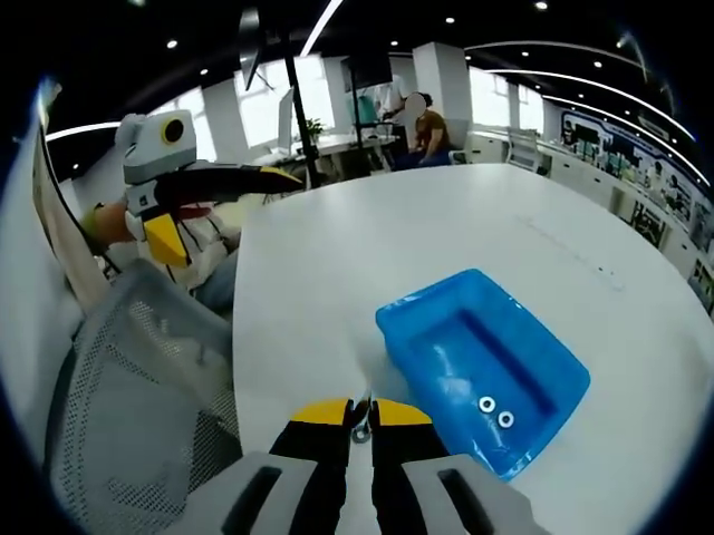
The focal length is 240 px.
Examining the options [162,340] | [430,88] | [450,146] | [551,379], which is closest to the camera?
[551,379]

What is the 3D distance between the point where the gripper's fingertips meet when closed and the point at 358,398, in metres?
0.077

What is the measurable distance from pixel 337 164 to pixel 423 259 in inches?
102.99

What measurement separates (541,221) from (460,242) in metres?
0.259

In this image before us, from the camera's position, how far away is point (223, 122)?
2688mm

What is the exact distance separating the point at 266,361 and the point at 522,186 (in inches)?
32.93

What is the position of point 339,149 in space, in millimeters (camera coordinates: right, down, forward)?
(-179, -1187, 1816)

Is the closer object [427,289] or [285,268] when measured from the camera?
[427,289]

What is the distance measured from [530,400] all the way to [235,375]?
11.68 inches

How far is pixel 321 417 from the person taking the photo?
0.082 metres

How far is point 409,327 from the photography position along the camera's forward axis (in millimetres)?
221

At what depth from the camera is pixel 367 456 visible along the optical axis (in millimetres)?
150

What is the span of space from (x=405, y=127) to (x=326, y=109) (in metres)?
2.172

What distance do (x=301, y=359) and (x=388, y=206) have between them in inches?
15.29

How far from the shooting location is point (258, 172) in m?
0.198

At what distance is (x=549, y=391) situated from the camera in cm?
14.4

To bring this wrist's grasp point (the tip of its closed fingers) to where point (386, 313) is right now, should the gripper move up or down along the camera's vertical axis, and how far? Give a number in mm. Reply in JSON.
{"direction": "up", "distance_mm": 38}

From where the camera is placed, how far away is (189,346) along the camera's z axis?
8.30 inches

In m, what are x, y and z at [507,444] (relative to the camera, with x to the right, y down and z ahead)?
(0.119, 0.129, 0.130)

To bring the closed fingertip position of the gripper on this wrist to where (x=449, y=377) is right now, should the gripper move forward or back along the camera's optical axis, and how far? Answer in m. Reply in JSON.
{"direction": "forward", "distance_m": 0.066}

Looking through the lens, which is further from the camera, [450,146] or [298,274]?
[450,146]

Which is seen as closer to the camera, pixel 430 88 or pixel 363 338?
pixel 363 338

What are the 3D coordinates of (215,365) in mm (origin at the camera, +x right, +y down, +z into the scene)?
(-172, 95, 232)

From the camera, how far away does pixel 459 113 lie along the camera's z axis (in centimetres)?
282.1

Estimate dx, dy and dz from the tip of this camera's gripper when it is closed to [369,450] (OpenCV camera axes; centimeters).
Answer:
(0.4, 6.9, 2.8)

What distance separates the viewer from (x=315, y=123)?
2.505m

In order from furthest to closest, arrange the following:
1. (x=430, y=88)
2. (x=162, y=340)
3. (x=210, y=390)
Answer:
1. (x=430, y=88)
2. (x=210, y=390)
3. (x=162, y=340)
